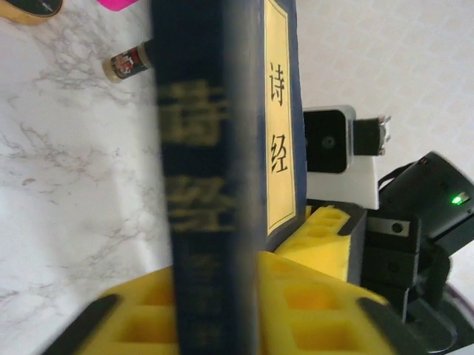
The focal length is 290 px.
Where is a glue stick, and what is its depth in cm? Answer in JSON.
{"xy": [132, 61], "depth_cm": 44.2}
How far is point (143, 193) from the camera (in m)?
0.468
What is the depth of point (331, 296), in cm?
6.7
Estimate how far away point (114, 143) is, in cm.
43.4
